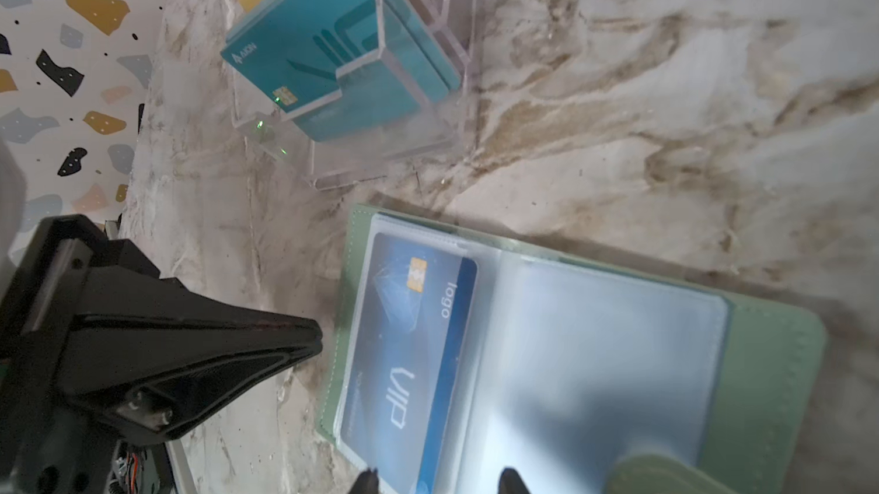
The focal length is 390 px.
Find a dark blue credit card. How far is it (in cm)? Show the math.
Pixel: (420, 279)
Edges: (381, 478), (427, 246)
Span in pixels = sqrt((427 - 381)^2 + (478 - 246)^2) = 237 px
True span: about 8.5 cm
Distance from the camera = focal length * true span / span in pixels = 390 * 8.5 / 237 = 14.0 cm
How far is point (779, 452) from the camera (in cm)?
8.3
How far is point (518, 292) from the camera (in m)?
0.119
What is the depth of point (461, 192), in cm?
14.9
